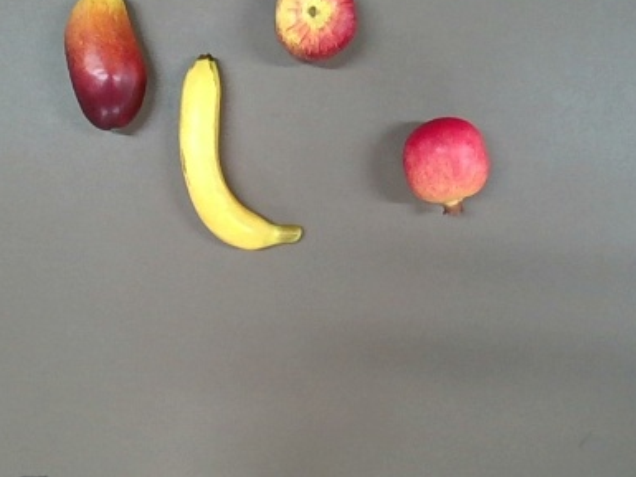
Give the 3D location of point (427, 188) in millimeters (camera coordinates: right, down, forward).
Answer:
(96, -43, 578)

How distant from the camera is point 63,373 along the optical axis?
64.3 centimetres

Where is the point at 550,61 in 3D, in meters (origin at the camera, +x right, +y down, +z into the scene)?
(0.219, -0.166, 0.626)

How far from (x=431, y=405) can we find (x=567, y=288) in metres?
0.181

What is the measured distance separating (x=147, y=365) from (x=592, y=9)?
552mm

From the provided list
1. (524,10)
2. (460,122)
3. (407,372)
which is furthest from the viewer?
(407,372)

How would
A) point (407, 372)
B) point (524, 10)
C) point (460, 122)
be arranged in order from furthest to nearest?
point (407, 372)
point (524, 10)
point (460, 122)

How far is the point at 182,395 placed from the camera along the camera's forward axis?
2.141 feet

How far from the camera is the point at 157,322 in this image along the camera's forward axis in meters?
0.641

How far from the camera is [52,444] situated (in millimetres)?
652

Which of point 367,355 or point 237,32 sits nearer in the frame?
point 237,32

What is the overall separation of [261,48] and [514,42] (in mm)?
238

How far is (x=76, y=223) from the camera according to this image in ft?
2.043

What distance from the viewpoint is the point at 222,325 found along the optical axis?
645 millimetres

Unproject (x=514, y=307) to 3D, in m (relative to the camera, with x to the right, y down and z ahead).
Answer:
(0.198, 0.071, 0.658)

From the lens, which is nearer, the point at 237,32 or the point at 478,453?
the point at 237,32

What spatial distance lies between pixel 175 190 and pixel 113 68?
129mm

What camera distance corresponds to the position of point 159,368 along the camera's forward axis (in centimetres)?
64.8

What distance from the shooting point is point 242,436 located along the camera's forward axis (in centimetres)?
66.2

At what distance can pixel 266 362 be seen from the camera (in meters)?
0.652

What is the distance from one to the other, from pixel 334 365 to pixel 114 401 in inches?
9.16

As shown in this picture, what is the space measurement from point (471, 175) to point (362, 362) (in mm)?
220
